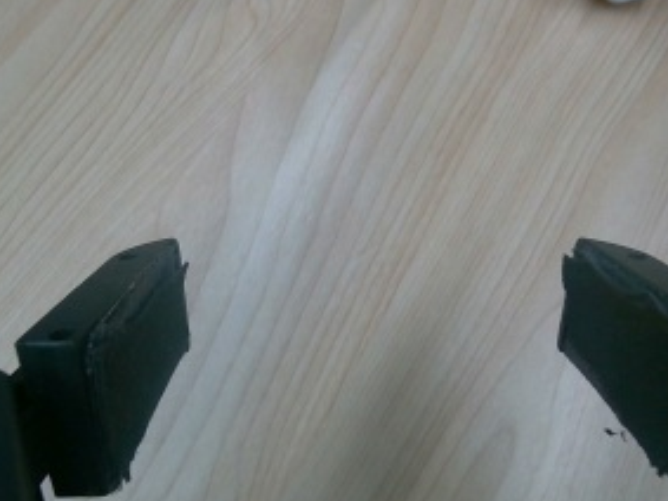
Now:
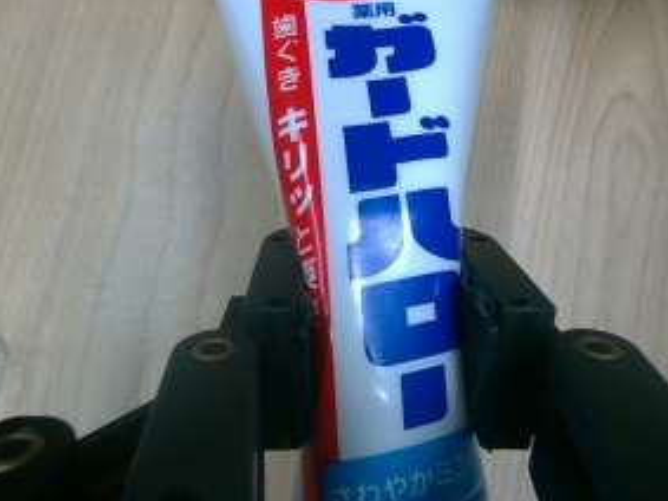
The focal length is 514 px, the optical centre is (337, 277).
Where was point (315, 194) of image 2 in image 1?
out of view
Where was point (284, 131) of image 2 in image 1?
out of view
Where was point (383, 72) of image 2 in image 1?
out of view
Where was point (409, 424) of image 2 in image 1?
out of view
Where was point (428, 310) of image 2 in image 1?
out of view
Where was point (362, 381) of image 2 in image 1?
out of view
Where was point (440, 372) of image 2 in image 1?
out of view
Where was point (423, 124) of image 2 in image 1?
out of view
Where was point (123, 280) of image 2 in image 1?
out of view
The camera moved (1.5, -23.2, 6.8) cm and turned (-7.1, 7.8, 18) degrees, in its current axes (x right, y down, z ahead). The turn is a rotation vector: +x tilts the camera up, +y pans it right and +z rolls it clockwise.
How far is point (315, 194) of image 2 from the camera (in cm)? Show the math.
Match in image 1: out of view, so can't triangulate
Depth by eye ≈ 8.8 cm
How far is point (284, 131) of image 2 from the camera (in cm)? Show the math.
Match in image 1: out of view, so can't triangulate
Depth by eye ≈ 8.9 cm
